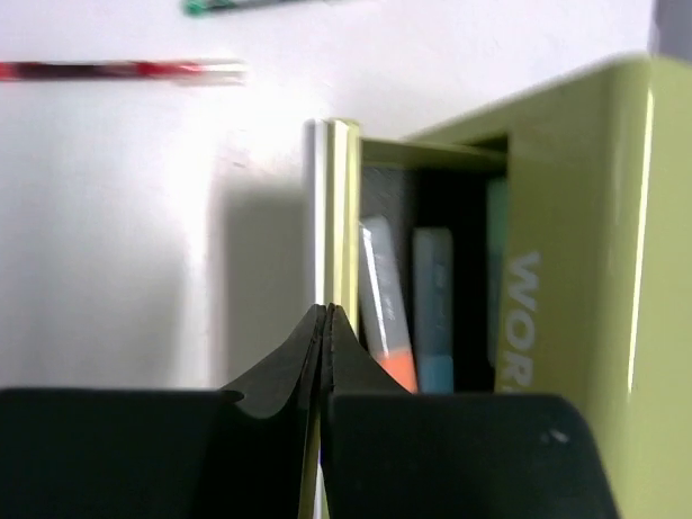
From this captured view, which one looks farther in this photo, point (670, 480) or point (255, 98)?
point (255, 98)

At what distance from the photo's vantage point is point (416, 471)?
0.100 ft

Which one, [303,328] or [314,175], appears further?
[314,175]

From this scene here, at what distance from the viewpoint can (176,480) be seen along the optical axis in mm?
30

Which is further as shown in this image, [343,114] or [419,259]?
[343,114]

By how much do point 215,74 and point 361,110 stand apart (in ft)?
0.354

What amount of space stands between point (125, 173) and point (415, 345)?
0.683 feet

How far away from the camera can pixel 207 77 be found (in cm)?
29.2

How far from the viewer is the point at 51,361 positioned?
0.868ft

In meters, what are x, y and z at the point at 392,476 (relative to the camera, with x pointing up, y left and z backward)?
(-0.015, -0.003, -0.030)

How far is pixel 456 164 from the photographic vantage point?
0.244 m

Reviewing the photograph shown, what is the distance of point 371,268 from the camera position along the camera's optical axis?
0.796 feet

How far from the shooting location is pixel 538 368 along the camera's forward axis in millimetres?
186

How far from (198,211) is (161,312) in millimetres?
71

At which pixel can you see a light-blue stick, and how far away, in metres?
(432, 306), 0.254 metres

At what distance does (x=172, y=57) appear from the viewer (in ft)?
0.931

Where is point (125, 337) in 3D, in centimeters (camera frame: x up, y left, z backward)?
(-5.0, 14.1, -28.0)

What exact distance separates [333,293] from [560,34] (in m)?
0.380
